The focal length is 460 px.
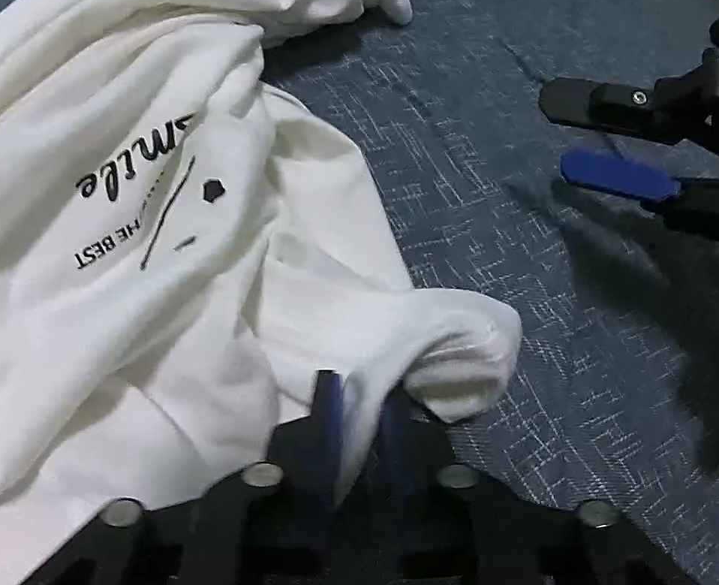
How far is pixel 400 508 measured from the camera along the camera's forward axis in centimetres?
7.4

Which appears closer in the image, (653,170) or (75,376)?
(75,376)

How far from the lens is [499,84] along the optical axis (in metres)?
0.24

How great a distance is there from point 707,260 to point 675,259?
0.03m

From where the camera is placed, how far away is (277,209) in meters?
0.15

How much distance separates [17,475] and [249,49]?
0.571ft

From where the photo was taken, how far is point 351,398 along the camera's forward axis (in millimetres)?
113

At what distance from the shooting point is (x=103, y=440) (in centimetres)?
10.6

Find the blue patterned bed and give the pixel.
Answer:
(506,66)

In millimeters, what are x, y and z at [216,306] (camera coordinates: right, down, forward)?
(-39, 4, 124)

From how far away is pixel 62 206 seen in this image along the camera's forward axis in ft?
0.40

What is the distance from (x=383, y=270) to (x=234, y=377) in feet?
0.20

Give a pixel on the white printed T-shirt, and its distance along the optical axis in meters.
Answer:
(55, 216), 0.121 meters

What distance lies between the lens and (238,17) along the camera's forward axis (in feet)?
0.55

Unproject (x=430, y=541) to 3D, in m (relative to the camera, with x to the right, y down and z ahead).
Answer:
(0.011, 0.040, 0.067)

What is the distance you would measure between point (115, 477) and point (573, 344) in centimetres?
16.2

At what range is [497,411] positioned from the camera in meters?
0.14

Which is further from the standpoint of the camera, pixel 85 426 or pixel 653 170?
pixel 653 170

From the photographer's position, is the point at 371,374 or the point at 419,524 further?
the point at 371,374
